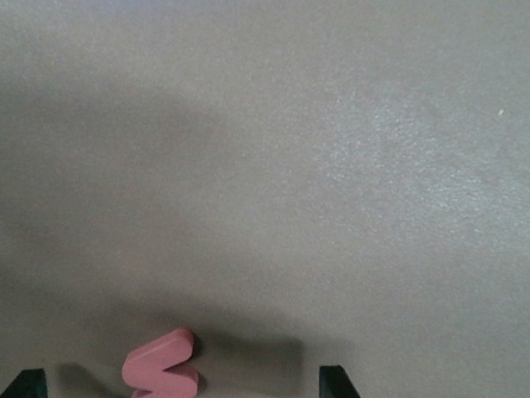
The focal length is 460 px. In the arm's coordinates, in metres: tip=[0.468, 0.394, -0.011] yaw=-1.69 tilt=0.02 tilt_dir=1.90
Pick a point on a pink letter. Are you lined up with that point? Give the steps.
Pink letter: at (162, 380)
Going straight down, the gripper lands at: (184, 373)
Gap right in the picture ≈ -0.007 m
Gap up in the picture ≈ 0.004 m
Picture right, in the arm's axes = (cos(yaw), sin(yaw)) = (cos(-1.69), sin(-1.69)) = (-0.119, -0.993)
Picture up, in the arm's axes = (-sin(yaw), cos(yaw)) = (0.993, -0.119)
Move = gap right × picture right + gap up × picture up = -0.007 × (-0.119, -0.993) + 0.004 × (0.993, -0.119) = (0.005, 0.006) m
Goal = tip + move = (0.468, 0.394) + (0.005, 0.006) = (0.473, 0.400) m
Distance to move = √(0.005² + 0.006²) = 0.008 m
Lined up (within 0.02 m)? 0.008 < 0.02, so yes
